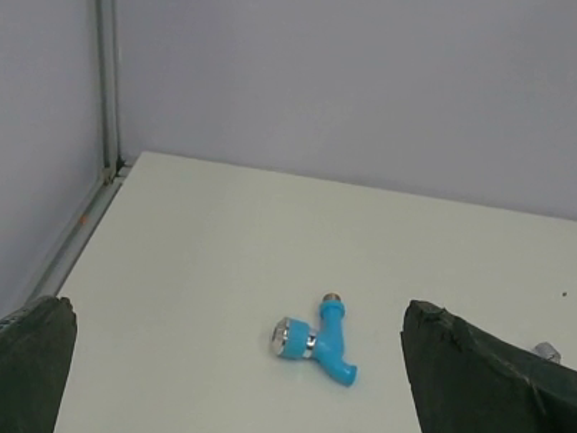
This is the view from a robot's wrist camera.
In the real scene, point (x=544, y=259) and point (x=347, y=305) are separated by 30.0 centimetres, point to point.
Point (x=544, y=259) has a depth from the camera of 75.0 centimetres.
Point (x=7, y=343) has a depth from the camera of 10.4 centimetres.
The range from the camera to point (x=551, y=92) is 74.0 centimetres.
